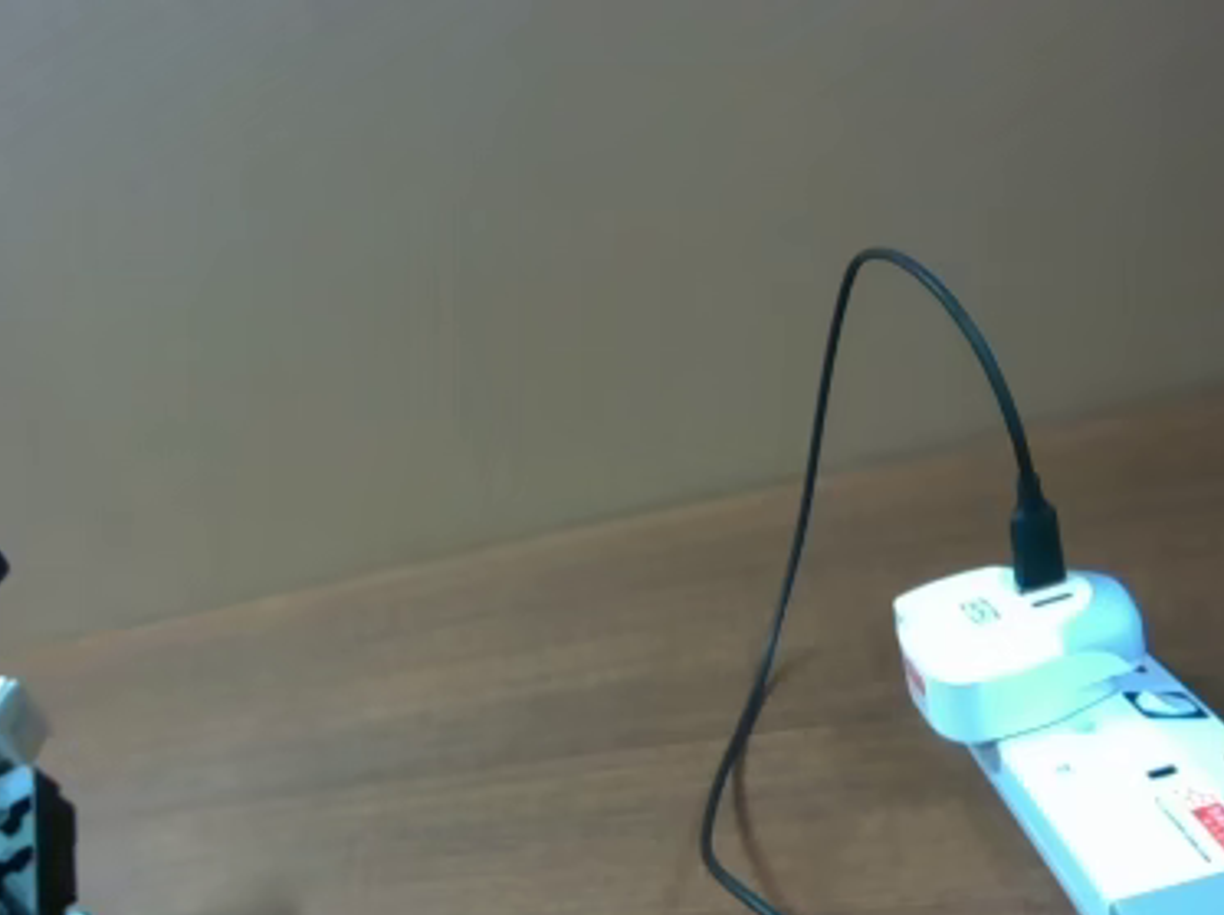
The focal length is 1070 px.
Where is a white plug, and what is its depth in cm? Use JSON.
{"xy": [1015, 654], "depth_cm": 31.7}
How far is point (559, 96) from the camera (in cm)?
53.7
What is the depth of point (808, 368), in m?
0.58
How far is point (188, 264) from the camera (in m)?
0.62
